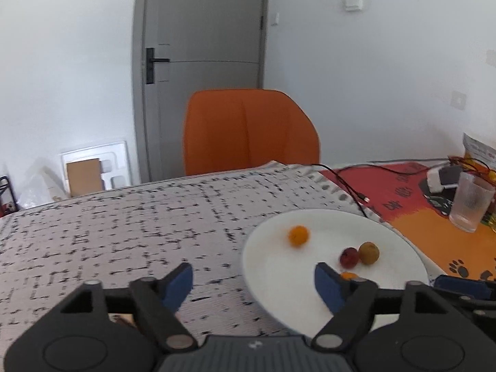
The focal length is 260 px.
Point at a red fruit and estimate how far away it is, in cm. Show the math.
Location: (349, 257)
Opposite edges: (341, 266), (357, 250)
Span in pixels = √((357 - 341)² + (266 - 250)²) = 23 px
True span ≈ 2.6 cm
Distance from the camera = focal length · true span / span in pixels = 260 · 2.6 / 23 = 29.4 cm
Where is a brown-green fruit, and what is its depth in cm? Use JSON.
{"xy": [369, 252], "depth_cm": 27.9}
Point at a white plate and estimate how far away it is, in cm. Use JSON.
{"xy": [388, 238], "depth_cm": 29.5}
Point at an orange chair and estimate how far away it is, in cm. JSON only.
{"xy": [251, 132], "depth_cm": 81.7}
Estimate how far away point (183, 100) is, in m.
1.512
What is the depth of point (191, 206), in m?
0.395
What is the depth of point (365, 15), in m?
0.772
